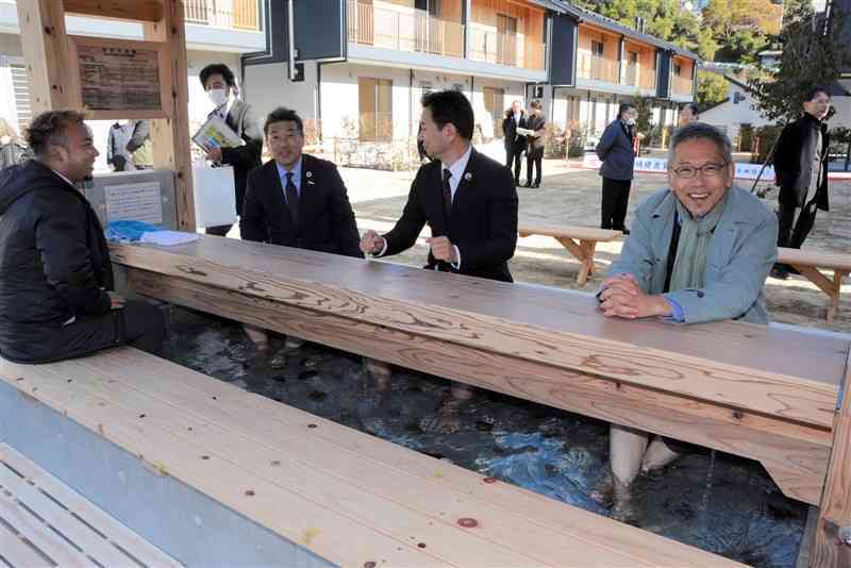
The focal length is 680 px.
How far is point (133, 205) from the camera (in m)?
4.027
